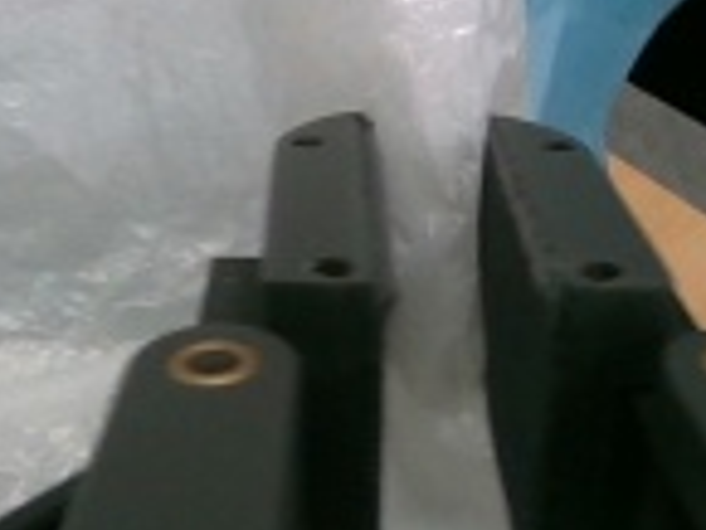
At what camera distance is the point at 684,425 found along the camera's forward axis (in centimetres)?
6.7

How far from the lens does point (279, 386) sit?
6.9 centimetres

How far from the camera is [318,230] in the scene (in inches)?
3.40

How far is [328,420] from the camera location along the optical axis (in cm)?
8.2

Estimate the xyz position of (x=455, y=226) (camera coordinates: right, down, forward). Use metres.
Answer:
(0.010, -0.004, 0.105)

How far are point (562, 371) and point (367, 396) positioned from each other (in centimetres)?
1.5

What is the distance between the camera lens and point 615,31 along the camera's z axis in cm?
16.3

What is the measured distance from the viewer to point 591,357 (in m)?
0.078

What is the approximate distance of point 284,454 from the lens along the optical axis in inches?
2.49

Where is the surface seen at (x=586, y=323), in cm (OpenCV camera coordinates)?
(1.7, 0.4, 7.7)

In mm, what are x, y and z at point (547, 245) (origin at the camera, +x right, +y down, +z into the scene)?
(15, -2, 84)

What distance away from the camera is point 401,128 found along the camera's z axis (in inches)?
4.30

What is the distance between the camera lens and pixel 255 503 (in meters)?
0.059
